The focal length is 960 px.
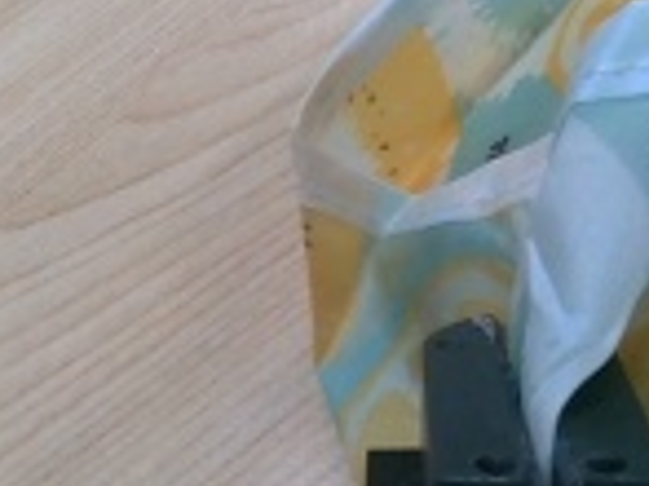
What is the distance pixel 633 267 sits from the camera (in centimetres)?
8.9

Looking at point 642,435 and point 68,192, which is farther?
point 68,192

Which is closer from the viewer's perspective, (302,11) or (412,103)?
(412,103)

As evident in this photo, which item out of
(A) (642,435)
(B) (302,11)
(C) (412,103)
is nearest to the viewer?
(A) (642,435)

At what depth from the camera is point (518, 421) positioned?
8.6 cm

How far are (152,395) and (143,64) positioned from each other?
64mm

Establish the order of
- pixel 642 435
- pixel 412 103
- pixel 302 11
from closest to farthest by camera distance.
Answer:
1. pixel 642 435
2. pixel 412 103
3. pixel 302 11

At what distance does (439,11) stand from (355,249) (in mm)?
53

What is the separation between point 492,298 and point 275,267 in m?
0.049

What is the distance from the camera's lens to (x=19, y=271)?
0.164 m

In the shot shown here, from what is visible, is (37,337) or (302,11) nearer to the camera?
(37,337)

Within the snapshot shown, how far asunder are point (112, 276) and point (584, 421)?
0.096 meters

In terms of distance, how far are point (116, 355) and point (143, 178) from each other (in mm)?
32

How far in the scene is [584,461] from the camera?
0.077 m

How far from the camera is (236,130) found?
0.169m

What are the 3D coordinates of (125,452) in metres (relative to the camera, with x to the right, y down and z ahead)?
(-0.030, 0.032, 0.144)

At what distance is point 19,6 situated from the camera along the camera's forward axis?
194 mm

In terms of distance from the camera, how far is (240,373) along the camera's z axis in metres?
0.147

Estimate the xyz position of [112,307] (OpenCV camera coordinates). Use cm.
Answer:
(-3.4, 1.1, 15.7)

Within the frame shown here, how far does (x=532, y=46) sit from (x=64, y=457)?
98 millimetres

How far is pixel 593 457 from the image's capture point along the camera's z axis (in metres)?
0.078

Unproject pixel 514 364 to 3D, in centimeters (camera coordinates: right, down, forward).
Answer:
(1.9, 1.2, 9.5)

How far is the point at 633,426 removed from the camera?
8.2cm
